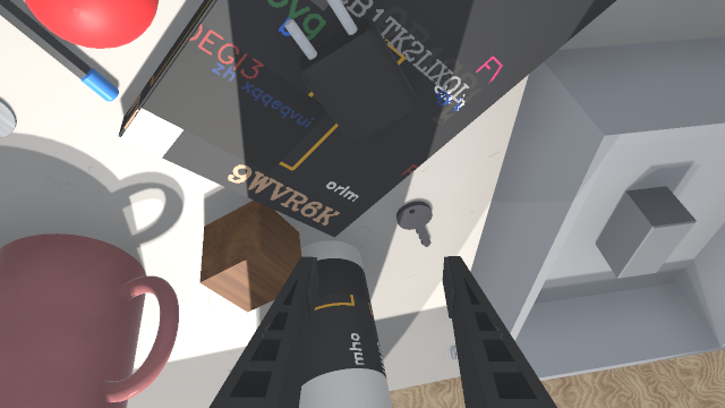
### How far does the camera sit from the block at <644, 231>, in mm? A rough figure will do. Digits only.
316

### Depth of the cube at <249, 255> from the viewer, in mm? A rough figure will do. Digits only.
255

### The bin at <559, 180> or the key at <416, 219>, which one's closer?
bin

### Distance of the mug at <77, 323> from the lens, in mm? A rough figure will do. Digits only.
246

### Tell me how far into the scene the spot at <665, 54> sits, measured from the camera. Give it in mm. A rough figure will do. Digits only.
239

